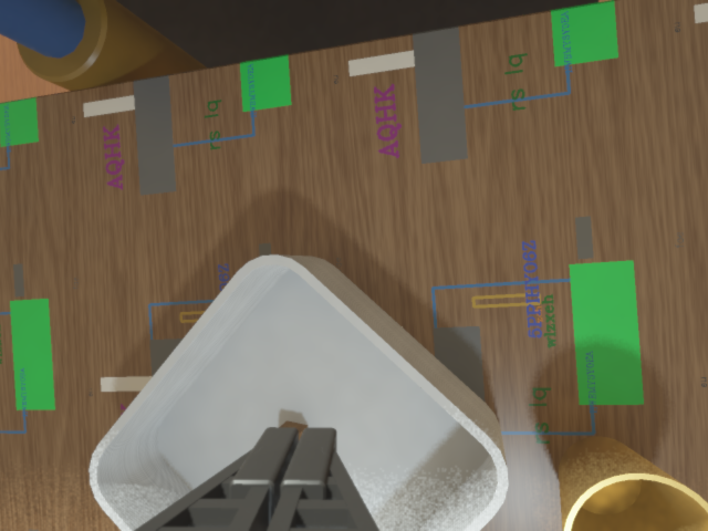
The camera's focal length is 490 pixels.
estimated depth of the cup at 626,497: 32.7 cm
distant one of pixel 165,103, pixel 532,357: Pixel 165,103
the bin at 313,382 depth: 38.1 cm
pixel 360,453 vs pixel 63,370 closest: Pixel 360,453
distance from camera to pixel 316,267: 33.6 cm
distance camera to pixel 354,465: 37.3 cm
